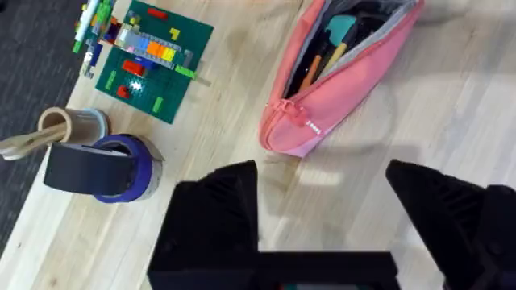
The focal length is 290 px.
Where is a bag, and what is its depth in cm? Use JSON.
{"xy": [303, 113], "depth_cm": 30.2}
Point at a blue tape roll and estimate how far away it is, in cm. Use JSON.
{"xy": [126, 142], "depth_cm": 40.6}
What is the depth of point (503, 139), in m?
0.331
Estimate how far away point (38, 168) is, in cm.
167.6
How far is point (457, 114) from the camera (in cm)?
34.5
